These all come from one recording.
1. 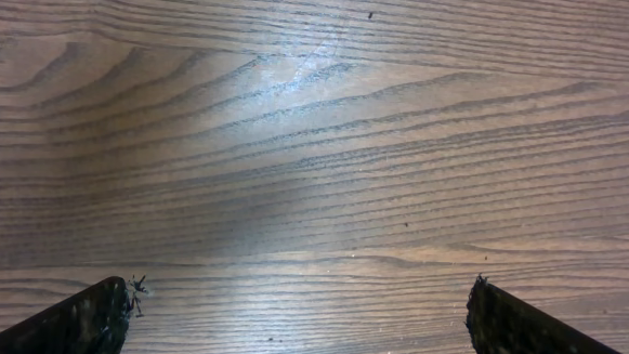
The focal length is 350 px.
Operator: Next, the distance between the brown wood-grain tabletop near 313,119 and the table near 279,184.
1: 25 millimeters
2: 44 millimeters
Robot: 2: 44 millimeters
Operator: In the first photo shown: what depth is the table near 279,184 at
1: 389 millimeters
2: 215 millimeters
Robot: 2: 215 millimeters
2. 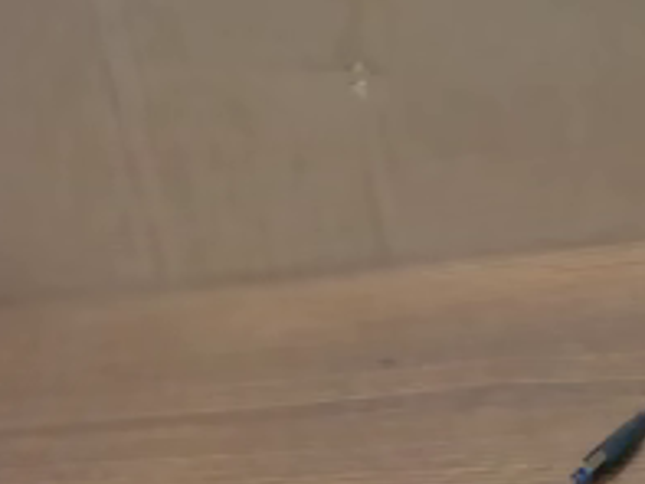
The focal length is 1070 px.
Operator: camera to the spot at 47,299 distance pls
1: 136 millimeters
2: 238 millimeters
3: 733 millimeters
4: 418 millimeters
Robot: 3: 733 millimeters
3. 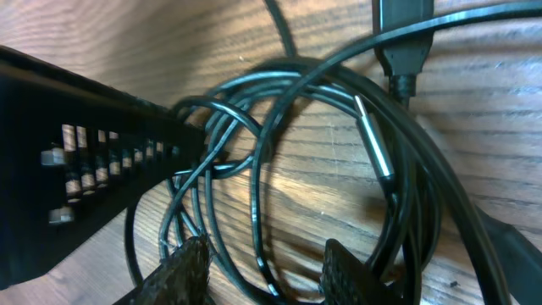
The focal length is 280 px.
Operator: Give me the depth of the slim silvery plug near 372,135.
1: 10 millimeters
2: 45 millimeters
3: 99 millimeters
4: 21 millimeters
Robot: 3: 99 millimeters
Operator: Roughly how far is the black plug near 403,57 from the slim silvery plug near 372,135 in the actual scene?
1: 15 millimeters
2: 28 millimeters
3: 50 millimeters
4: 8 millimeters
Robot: 2: 28 millimeters
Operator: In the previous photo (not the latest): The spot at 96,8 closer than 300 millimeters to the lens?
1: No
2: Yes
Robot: 1: No
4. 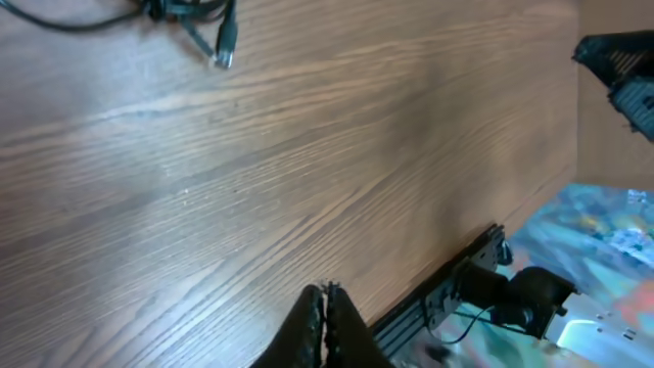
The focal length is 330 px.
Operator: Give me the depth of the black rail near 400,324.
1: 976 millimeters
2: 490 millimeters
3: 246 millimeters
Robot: 2: 490 millimeters
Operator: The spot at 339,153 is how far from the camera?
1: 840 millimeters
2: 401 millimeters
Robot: 2: 401 millimeters
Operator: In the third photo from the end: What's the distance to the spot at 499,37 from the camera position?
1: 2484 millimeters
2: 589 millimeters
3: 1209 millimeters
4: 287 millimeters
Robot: 2: 589 millimeters
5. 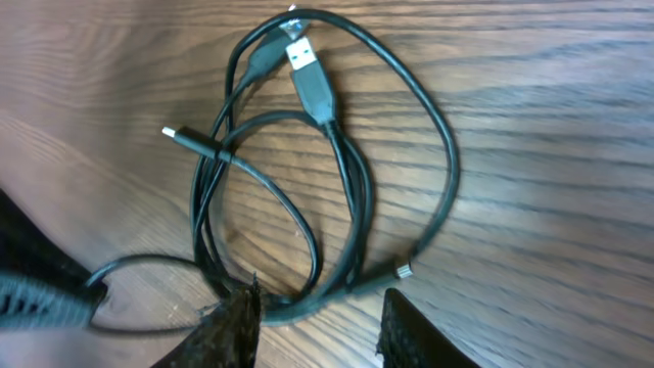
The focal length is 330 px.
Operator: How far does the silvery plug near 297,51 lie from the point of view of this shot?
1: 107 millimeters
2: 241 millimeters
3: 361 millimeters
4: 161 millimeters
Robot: 4: 161 millimeters
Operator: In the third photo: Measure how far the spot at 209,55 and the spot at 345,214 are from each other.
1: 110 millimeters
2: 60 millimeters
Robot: 1: 110 millimeters
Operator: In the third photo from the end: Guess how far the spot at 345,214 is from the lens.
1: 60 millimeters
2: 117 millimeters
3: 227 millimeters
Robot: 2: 117 millimeters
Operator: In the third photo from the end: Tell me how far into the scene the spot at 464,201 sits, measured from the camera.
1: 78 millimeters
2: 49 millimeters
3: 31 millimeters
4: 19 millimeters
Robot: 1: 78 millimeters
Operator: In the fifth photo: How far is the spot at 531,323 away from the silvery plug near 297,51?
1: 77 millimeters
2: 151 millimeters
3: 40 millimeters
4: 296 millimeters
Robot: 2: 151 millimeters
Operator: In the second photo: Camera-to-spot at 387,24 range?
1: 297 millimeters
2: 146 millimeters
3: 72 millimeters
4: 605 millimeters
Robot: 4: 605 millimeters
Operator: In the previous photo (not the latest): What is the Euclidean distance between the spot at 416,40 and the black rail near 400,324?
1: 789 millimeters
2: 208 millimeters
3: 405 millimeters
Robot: 3: 405 millimeters
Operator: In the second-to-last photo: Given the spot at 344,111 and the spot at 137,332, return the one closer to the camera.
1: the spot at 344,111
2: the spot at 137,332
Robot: 2: the spot at 137,332
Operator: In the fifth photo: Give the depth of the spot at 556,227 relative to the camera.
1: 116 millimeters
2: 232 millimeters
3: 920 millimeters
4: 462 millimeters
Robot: 1: 116 millimeters
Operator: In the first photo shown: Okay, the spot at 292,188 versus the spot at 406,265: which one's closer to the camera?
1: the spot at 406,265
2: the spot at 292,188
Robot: 2: the spot at 292,188
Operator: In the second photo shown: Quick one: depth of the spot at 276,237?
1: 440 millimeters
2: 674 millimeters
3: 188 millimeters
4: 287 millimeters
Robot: 2: 674 millimeters
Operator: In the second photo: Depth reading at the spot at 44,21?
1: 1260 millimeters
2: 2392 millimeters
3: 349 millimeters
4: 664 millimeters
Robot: 4: 664 millimeters
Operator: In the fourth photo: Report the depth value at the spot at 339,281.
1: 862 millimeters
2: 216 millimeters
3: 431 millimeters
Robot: 3: 431 millimeters
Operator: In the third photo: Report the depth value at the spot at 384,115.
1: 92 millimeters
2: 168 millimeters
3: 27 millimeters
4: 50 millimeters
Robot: 1: 92 millimeters
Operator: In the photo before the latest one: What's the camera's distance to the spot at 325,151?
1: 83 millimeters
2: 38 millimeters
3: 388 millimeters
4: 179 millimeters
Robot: 3: 388 millimeters
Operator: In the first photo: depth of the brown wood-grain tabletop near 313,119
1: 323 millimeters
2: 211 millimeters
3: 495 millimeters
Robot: 2: 211 millimeters
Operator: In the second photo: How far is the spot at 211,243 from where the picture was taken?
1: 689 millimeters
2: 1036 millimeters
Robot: 1: 689 millimeters
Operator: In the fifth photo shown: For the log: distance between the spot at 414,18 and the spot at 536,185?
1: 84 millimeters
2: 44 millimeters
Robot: 1: 84 millimeters
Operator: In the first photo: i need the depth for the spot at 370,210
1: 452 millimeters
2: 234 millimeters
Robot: 2: 234 millimeters
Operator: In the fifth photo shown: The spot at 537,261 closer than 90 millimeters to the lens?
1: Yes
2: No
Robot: 2: No
